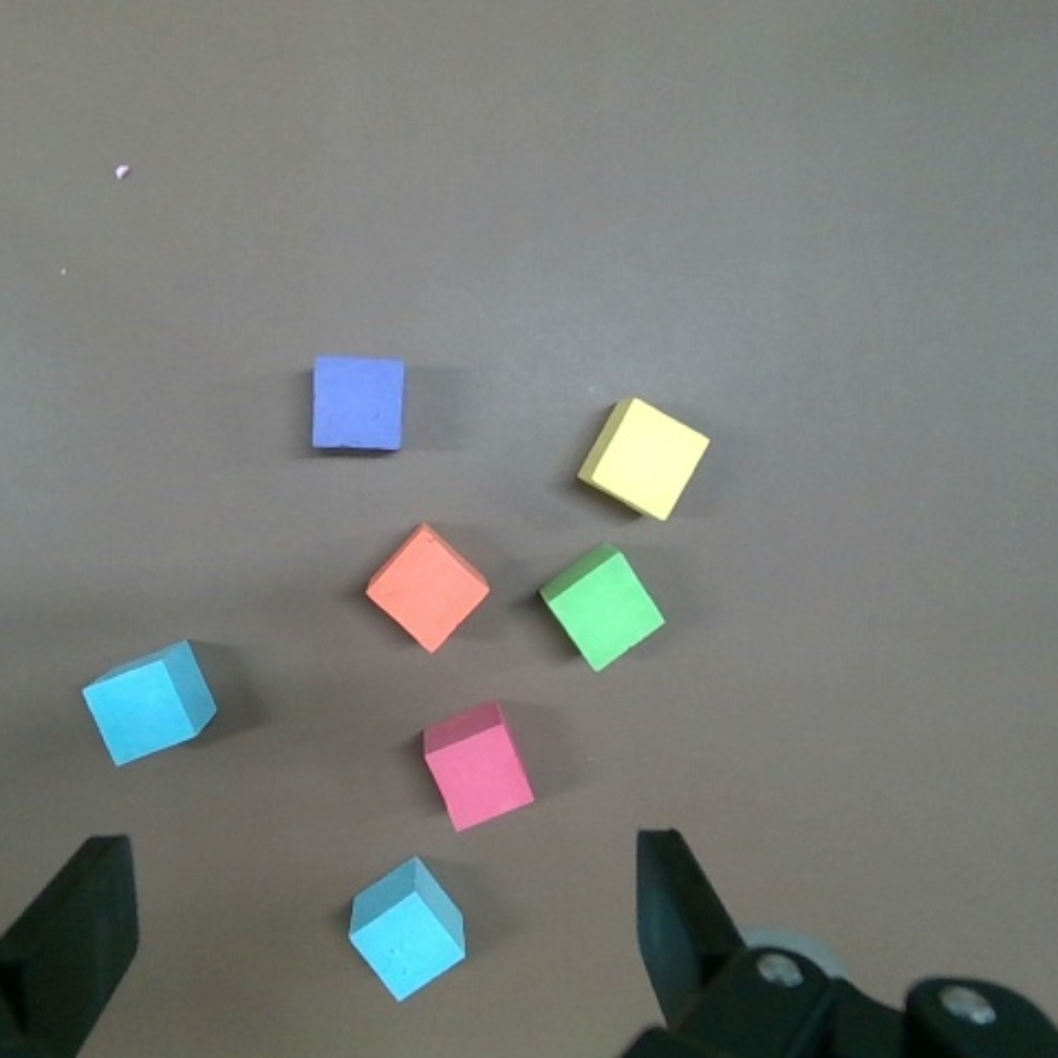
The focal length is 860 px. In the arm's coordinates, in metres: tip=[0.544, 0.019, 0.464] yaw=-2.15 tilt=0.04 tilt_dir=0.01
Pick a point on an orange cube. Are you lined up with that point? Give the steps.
Orange cube: at (426, 585)
Where the gripper would land: (436, 572)
Gap right in the image ≈ -0.006 m
Gap up in the image ≈ -0.009 m
Image right, in the arm's axes = (cos(yaw), sin(yaw)) = (cos(-2.15), sin(-2.15)) = (-0.547, -0.837)
Image up, in the arm's axes = (-sin(yaw), cos(yaw)) = (0.837, -0.547)
Move = gap right · image right + gap up · image up = -0.006 · (-0.547, -0.837) + (-0.009) · (0.837, -0.547) = (-0.004, 0.010) m
Goal = tip + move = (0.544, 0.019) + (-0.004, 0.010) = (0.540, 0.029) m
Distance to move = √((-0.004)² + 0.010²) = 0.011 m
Lined up (within 0.02 m)? 0.011 < 0.02, so yes
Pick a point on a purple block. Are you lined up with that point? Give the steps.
Purple block: at (358, 391)
Where the gripper would land: (436, 572)
Gap right in the image ≈ -0.049 m
Gap up in the image ≈ 0.121 m
Image right, in the arm's axes = (cos(yaw), sin(yaw)) = (cos(-2.15), sin(-2.15)) = (-0.547, -0.837)
Image up, in the arm's axes = (-sin(yaw), cos(yaw)) = (0.837, -0.547)
Move = gap right · image right + gap up · image up = -0.049 · (-0.547, -0.837) + 0.121 · (0.837, -0.547) = (0.128, -0.025) m
Goal = tip + move = (0.544, 0.019) + (0.128, -0.025) = (0.672, -0.006) m
Distance to move = √(0.128² + (-0.025)²) = 0.130 m
Lined up (within 0.02 m)? 0.130 ≥ 0.02, so no
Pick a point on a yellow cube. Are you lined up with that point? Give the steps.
Yellow cube: at (642, 461)
Where the gripper would land: (436, 572)
Gap right in the image ≈ 0.138 m
Gap up in the image ≈ 0.071 m
Image right, in the arm's axes = (cos(yaw), sin(yaw)) = (cos(-2.15), sin(-2.15)) = (-0.547, -0.837)
Image up, in the arm's axes = (-sin(yaw), cos(yaw)) = (0.837, -0.547)
Move = gap right · image right + gap up · image up = 0.138 · (-0.547, -0.837) + 0.071 · (0.837, -0.547) = (-0.016, -0.154) m
Goal = tip + move = (0.544, 0.019) + (-0.016, -0.154) = (0.528, -0.135) m
Distance to move = √((-0.016)² + (-0.154)²) = 0.155 m
Lined up (within 0.02 m)? 0.155 ≥ 0.02, so no
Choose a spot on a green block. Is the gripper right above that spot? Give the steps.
Green block: at (598, 600)
Where the gripper would land: (436, 572)
Gap right in the image ≈ 0.108 m
Gap up in the image ≈ -0.020 m
Image right, in the arm's axes = (cos(yaw), sin(yaw)) = (cos(-2.15), sin(-2.15)) = (-0.547, -0.837)
Image up, in the arm's axes = (-sin(yaw), cos(yaw)) = (0.837, -0.547)
Move = gap right · image right + gap up · image up = 0.108 · (-0.547, -0.837) + (-0.020) · (0.837, -0.547) = (-0.076, -0.079) m
Goal = tip + move = (0.544, 0.019) + (-0.076, -0.079) = (0.468, -0.060) m
Distance to move = √((-0.076)² + (-0.079)²) = 0.110 m
Lined up (within 0.02 m)? 0.110 ≥ 0.02, so no
